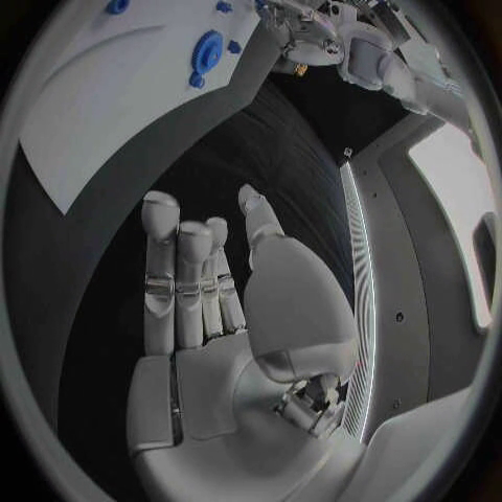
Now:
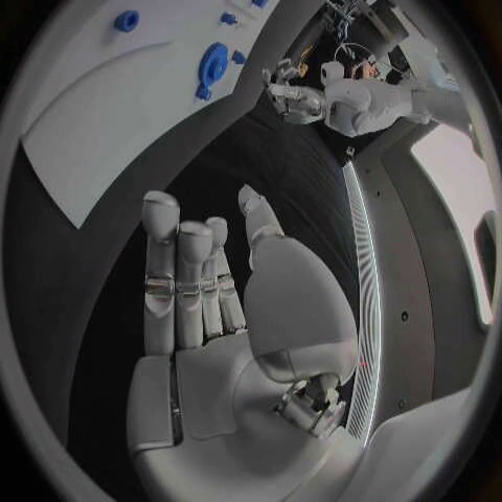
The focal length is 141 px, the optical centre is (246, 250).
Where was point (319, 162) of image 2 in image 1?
[316, 162]
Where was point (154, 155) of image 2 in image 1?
[145, 142]
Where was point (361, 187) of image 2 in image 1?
[358, 189]
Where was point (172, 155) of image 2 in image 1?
[164, 144]
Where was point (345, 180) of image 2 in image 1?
[342, 181]
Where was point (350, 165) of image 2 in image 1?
[348, 166]
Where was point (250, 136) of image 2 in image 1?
[247, 133]
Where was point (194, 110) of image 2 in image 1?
[186, 98]
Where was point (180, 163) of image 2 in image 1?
[173, 154]
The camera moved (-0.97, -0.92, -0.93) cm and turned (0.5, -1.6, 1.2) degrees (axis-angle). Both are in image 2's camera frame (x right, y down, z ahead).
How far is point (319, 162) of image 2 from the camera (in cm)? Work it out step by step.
Same point in image 1: (316, 162)
Lens distortion: too large to triangulate
Depth ≈ 172.1 cm
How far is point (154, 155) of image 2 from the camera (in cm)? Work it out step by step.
Same point in image 1: (145, 142)
Lens distortion: too large to triangulate
Depth ≈ 18.2 cm
